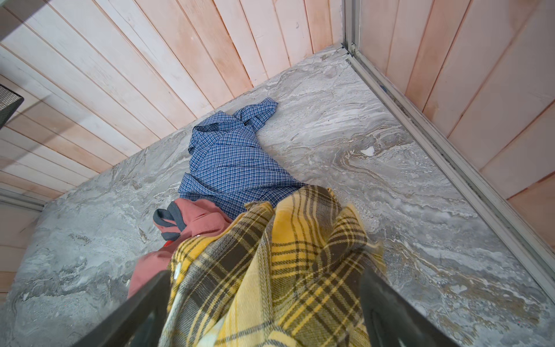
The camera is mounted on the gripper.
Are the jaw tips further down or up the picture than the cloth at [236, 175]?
down

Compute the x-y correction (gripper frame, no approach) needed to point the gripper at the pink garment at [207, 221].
left by 80 mm, then down by 101 mm

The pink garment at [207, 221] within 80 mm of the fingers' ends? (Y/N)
N

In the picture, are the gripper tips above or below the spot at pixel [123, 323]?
above

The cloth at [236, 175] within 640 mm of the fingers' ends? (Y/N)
Y

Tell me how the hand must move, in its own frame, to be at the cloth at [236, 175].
left by 48 mm, then down by 80 mm, then forward by 251 mm

